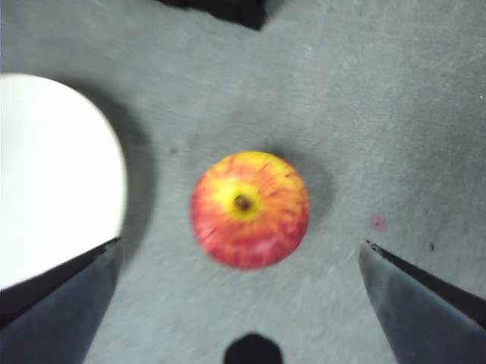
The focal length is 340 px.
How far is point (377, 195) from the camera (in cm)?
24.1
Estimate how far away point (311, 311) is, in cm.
23.0
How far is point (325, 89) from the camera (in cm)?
26.0
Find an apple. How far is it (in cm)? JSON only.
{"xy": [248, 200], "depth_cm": 18.9}
